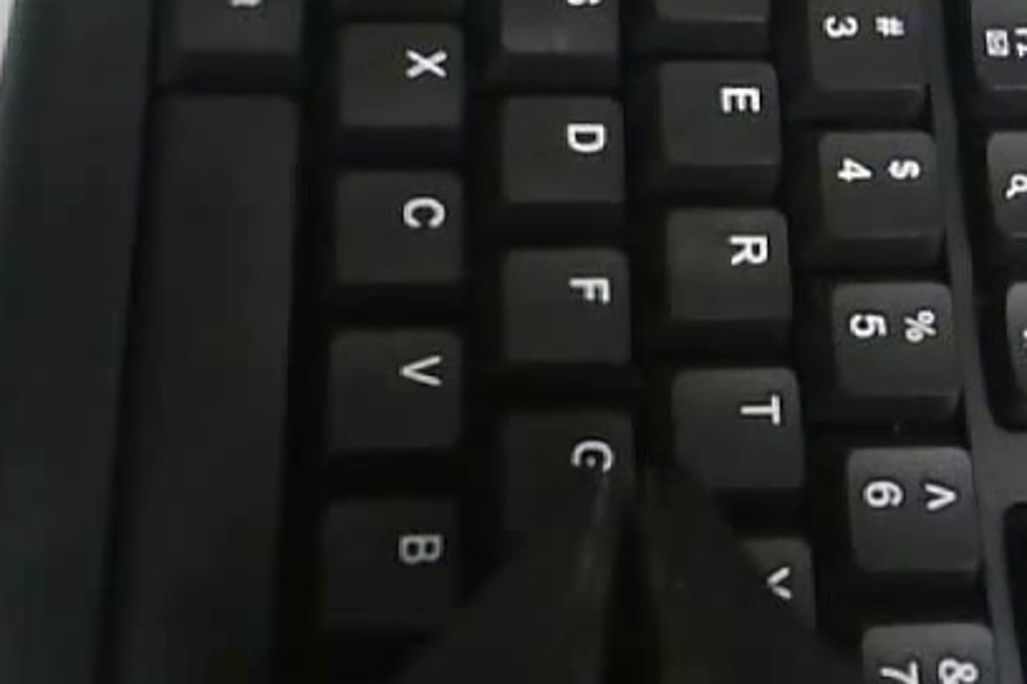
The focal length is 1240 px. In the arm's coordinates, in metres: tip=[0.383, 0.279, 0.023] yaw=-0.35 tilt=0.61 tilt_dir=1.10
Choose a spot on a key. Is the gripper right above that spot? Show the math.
Key: pixel (233, 8)
Where the gripper would land: (610, 619)
Offset right in the image ~ -0.046 m
Offset up in the image ~ 0.070 m
Image right, in the arm's axes = (cos(yaw), sin(yaw)) = (cos(-0.35), sin(-0.35)) = (0.939, -0.343)
Image up, in the arm's axes = (-sin(yaw), cos(yaw)) = (0.343, 0.939)
Move = offset right * image right + offset up * image up = -0.046 * (0.939, -0.343) + 0.070 * (0.343, 0.939) = (-0.019, 0.082) m
New position = tip + move = (0.383, 0.279) + (-0.019, 0.082) = (0.364, 0.361) m
Length of the move = sqrt((-0.019)**2 + 0.082**2) = 0.084 m
Lined up (within 0.02 m)? 0.084 >= 0.02, so no
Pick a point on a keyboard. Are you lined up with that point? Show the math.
Keyboard: pixel (523, 109)
Where the gripper would land: (610, 619)
Offset right in the image ~ -0.011 m
Offset up in the image ~ 0.058 m
Image right, in the arm's axes = (cos(yaw), sin(yaw)) = (cos(-0.35), sin(-0.35)) = (0.939, -0.343)
Image up, in the arm's axes = (-sin(yaw), cos(yaw)) = (0.343, 0.939)
Move = offset right * image right + offset up * image up = -0.011 * (0.939, -0.343) + 0.058 * (0.343, 0.939) = (0.010, 0.058) m
New position = tip + move = (0.383, 0.279) + (0.010, 0.058) = (0.393, 0.337) m
Length of the move = sqrt(0.010**2 + 0.058**2) = 0.059 m
Lined up (within 0.02 m)? 0.059 >= 0.02, so no
